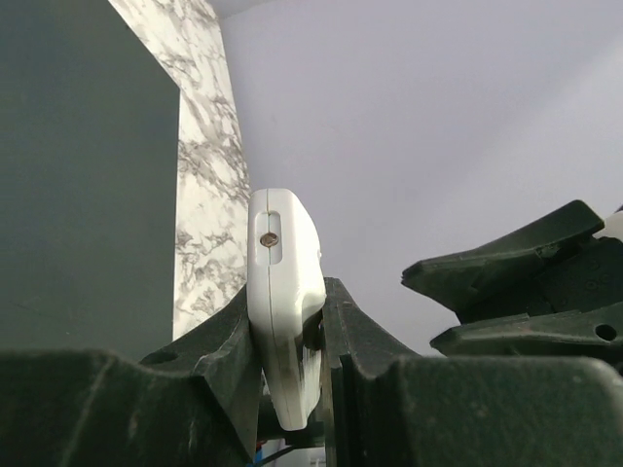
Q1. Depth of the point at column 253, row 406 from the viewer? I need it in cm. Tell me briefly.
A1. 10.6 centimetres or so.

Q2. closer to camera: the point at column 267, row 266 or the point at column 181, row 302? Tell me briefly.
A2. The point at column 267, row 266 is closer to the camera.

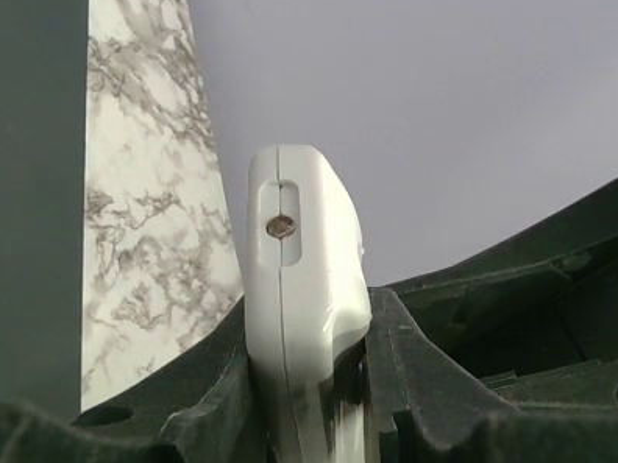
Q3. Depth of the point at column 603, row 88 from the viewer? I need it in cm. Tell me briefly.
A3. 74.7 centimetres or so.

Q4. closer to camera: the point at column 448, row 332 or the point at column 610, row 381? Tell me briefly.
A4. The point at column 610, row 381 is closer to the camera.

